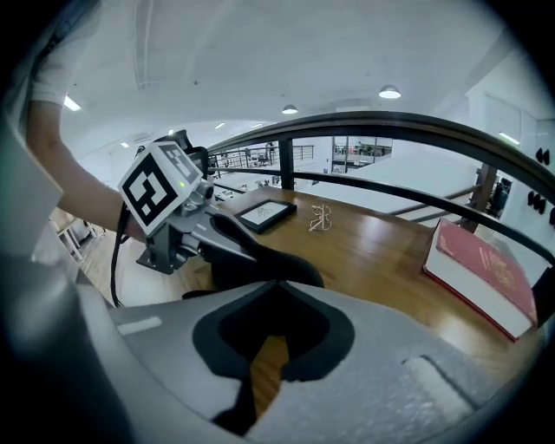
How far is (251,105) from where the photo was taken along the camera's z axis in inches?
132.60

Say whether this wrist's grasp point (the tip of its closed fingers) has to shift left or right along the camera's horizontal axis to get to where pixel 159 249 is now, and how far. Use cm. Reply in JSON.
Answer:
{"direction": "left", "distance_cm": 12.2}

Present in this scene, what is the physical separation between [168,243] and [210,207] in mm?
86

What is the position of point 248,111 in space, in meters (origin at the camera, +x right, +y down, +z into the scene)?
(-0.938, -3.501, 3.555)

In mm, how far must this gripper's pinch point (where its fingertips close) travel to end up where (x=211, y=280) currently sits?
141

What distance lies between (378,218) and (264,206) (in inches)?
12.73

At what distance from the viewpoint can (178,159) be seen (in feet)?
0.395

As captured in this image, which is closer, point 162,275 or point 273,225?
point 162,275

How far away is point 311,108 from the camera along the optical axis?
156.30 inches

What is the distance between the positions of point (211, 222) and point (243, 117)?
5.057m

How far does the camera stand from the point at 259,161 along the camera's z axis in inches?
195.94

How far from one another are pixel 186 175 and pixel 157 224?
5.7 cm

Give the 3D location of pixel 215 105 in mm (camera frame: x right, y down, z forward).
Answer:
(-1809, -3316, 2935)

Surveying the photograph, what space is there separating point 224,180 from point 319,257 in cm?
412.7

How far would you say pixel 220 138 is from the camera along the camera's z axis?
4.221 m

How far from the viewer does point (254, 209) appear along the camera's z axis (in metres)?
0.382

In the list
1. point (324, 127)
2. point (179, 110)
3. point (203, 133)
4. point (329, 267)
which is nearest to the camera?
point (329, 267)

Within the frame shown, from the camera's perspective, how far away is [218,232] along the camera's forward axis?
0.494 feet

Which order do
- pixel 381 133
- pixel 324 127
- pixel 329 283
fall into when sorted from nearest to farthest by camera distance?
pixel 329 283
pixel 381 133
pixel 324 127

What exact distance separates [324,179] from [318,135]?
0.567 ft

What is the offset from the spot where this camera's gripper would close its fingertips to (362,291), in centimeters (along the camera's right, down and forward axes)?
(12.5, 4.9, 4.2)

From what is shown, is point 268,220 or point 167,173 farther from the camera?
point 268,220

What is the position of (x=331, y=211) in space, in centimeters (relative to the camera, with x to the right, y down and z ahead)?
(15.4, -2.0, 35.3)

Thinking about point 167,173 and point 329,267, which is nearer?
point 167,173

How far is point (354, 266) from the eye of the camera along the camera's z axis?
187 millimetres

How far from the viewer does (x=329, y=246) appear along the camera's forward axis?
0.234 m

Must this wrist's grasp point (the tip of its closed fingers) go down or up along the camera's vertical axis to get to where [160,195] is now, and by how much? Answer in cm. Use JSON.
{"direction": "up", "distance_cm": 7.3}
